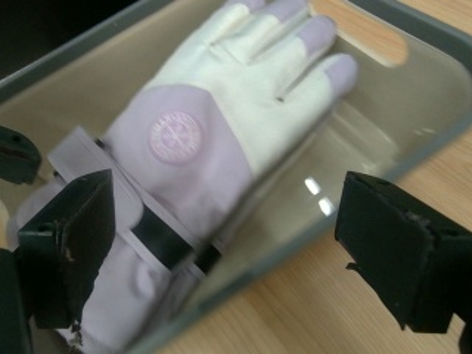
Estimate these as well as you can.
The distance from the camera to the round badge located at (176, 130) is 17.4 centimetres.
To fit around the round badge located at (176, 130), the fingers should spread 2.8 centimetres.
